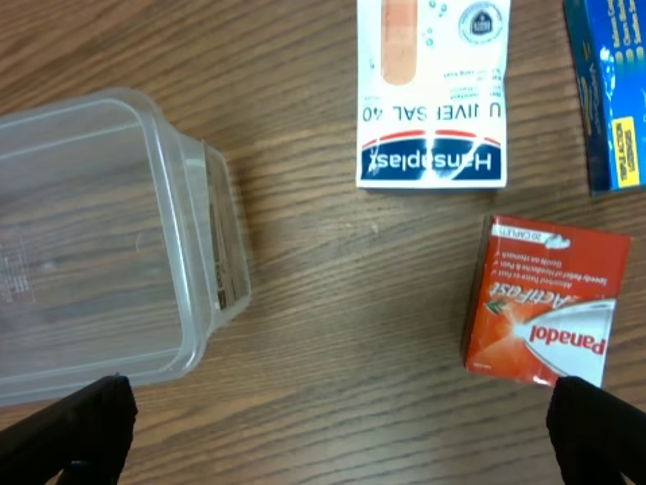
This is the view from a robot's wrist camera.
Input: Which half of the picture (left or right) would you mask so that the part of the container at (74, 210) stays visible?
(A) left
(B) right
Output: (B) right
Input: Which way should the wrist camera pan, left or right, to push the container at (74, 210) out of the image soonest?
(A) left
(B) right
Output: (B) right
